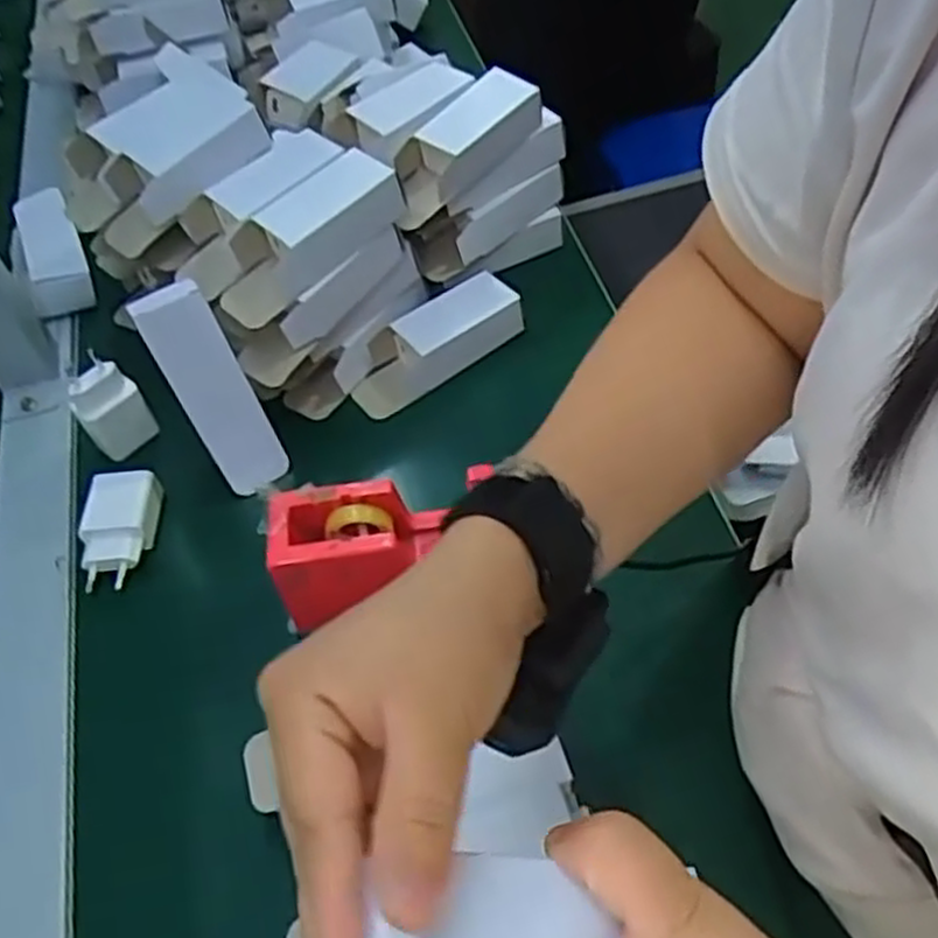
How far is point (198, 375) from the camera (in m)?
0.540
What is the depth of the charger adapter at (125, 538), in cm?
55.4
